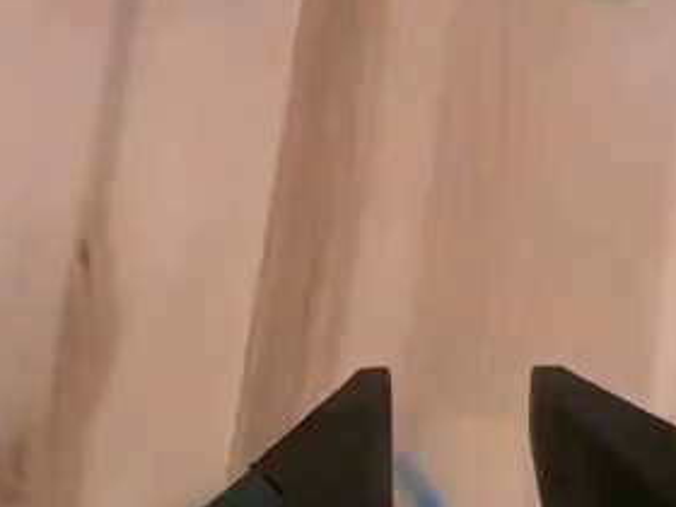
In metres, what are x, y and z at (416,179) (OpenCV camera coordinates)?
(0.023, -0.021, 0.229)

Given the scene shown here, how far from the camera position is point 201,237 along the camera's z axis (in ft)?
0.676

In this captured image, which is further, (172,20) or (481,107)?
(481,107)

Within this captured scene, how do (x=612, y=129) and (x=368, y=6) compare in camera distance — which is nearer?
(x=368, y=6)

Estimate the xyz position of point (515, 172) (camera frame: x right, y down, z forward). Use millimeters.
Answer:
(56, -25, 242)

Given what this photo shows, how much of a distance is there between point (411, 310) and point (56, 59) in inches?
4.51

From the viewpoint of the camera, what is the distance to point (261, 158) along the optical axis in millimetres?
212

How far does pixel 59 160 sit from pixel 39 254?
2.3 centimetres

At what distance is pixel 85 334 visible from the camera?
19.5cm

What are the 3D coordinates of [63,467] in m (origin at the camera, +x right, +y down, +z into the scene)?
(-0.066, 0.052, 0.192)

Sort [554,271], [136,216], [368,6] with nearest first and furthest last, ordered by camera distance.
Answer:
1. [136,216]
2. [368,6]
3. [554,271]

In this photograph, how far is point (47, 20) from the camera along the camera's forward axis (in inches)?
7.65

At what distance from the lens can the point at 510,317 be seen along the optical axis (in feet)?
0.785

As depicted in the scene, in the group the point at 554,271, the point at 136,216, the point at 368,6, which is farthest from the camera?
the point at 554,271

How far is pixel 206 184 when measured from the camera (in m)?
0.207

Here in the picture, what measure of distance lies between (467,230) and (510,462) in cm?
7.3

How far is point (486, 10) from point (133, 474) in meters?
0.167

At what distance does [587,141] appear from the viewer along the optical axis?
0.252 meters

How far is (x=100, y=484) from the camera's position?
195 mm

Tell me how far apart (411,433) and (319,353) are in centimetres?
3.7

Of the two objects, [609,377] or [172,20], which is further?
[609,377]

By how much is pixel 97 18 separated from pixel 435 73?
0.095 meters

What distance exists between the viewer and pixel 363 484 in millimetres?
71
